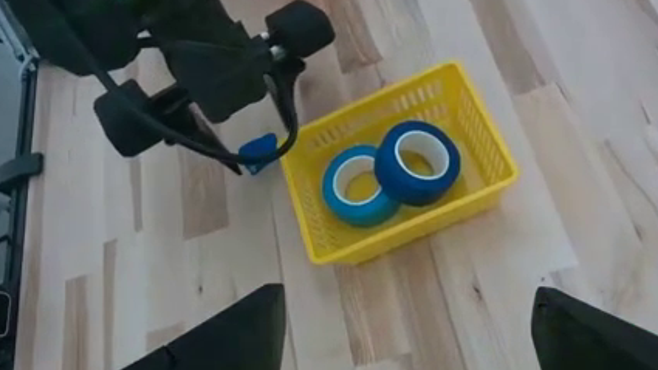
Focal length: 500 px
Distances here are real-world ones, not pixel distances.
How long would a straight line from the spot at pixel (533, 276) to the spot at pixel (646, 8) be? approx. 0.245 meters
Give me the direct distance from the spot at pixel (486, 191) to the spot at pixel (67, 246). approx. 0.410 meters
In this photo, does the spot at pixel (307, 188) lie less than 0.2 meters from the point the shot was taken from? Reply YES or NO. NO
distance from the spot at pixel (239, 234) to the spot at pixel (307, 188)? approx. 0.085 meters
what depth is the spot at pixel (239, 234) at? approx. 0.445 meters
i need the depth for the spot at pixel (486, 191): approx. 0.323 meters
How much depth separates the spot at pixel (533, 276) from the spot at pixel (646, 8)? approx. 0.057 meters
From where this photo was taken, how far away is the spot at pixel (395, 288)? approx. 0.376 meters
